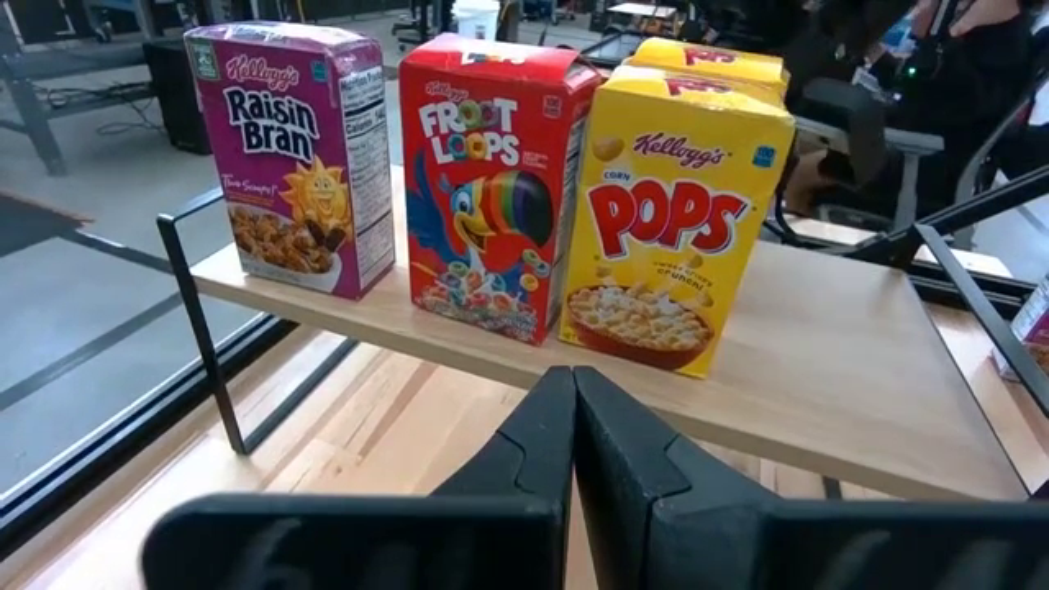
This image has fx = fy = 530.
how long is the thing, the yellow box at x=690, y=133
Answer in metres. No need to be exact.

0.12 meters.

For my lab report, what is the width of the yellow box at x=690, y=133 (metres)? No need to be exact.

0.07 meters.

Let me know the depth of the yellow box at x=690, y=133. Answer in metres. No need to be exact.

0.19 meters.

